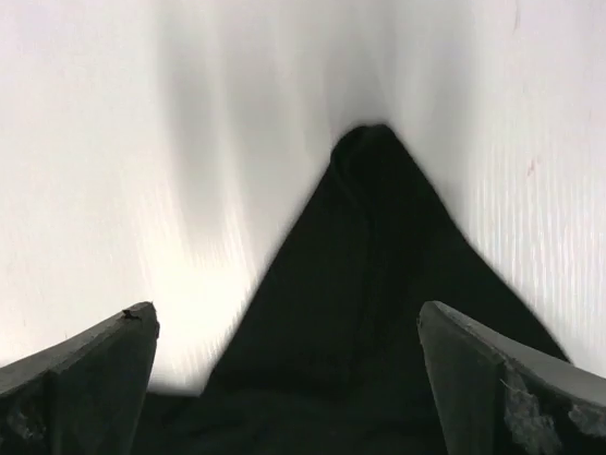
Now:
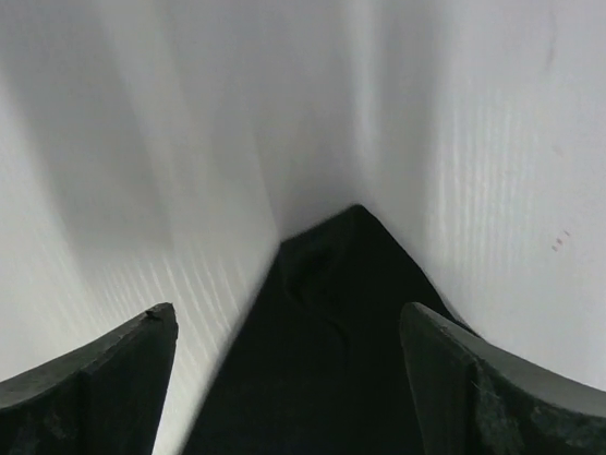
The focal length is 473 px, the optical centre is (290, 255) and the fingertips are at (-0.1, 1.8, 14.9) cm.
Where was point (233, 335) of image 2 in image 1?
[270, 260]
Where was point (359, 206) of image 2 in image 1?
[384, 127]
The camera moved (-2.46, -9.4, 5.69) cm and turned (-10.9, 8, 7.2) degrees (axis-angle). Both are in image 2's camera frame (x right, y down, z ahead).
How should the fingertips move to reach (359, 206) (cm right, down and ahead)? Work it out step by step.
In image 1: (384, 127)
Lens distortion: small
Without the rotation = (384, 127) rotated by (10.9, -8, -7.2) degrees = (298, 19)
Shift in y = 19 - 206 = -187 px
Pixels from centre = 19 - 255 = -236 px
Depth = (focal length * move down - pixels from centre * move ahead) / shift = (473 * (-9.4) - (-236) * 5.69) / (-187) = (-4446.2 - (-1342.84)) / (-187) = -3103.36 / (-187) = 16.6 cm
Right of the camera = (x - centre x) * depth / focal length = (359 - 290) * 16.6 / 473 = 2.4 cm
Down from the camera = (y - centre y) * depth / focal length = (206 - 255) * 16.6 / 473 = -1.7 cm
Offset = (right, down, depth) - fingertips = (2.4, -1.7, 16.6) - (-0.1, 1.8, 14.9) = (2.5, -3.5, 1.7) cm
Between the fingers? no
